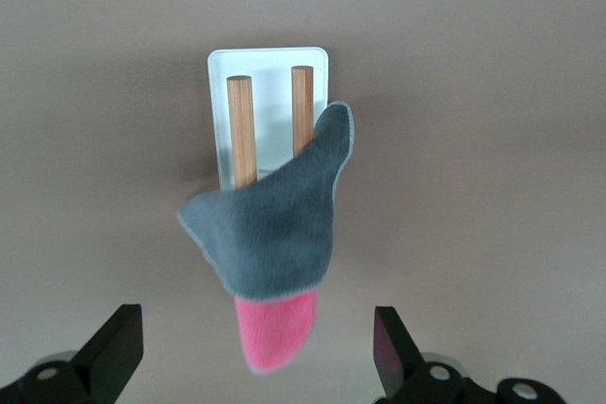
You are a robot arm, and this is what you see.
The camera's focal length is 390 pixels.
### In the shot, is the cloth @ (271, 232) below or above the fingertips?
Above.

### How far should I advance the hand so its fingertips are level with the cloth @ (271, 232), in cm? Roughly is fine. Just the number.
10

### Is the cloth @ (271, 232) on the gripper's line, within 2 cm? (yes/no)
Yes.

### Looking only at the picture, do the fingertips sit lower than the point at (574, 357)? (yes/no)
No.

